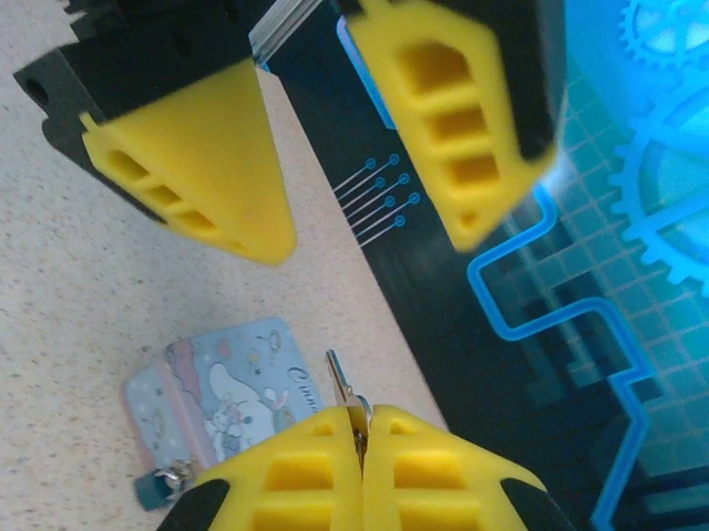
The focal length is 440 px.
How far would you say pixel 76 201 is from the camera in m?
0.38

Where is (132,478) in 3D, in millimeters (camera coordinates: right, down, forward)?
(-163, 152, 313)

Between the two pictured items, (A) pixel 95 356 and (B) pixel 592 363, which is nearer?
(A) pixel 95 356

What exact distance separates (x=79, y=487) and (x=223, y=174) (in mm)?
282

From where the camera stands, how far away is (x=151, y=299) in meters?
0.39

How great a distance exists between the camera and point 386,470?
0.216 feet

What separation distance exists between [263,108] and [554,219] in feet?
1.78

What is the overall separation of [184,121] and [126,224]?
0.35 meters

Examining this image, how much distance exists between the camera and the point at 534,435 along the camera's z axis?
0.62 meters

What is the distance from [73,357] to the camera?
0.32m

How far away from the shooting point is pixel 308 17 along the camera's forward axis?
0.78 m

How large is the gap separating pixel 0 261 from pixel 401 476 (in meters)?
0.36

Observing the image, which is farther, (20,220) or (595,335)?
(595,335)

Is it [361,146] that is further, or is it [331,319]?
[361,146]

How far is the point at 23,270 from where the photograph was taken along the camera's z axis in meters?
0.32

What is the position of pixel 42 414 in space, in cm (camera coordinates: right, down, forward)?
(-21.2, 9.8, 29.0)

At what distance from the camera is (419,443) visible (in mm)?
74

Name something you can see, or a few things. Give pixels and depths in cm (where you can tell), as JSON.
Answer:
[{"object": "key", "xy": [337, 381]}, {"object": "padlock", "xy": [155, 488], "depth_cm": 29.7}]
